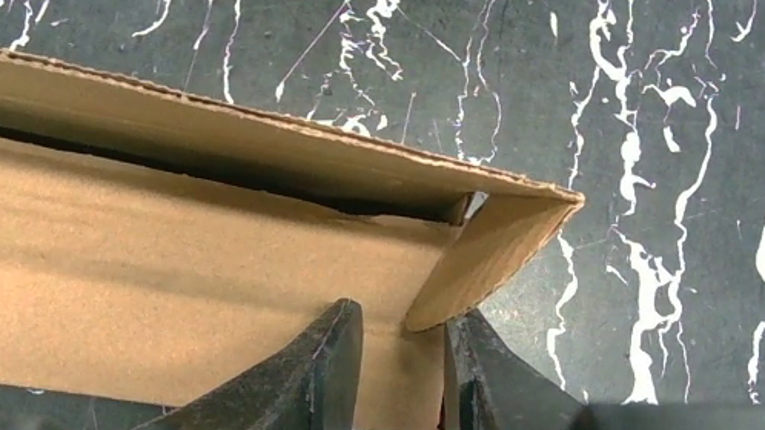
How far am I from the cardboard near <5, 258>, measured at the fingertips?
8.0 centimetres

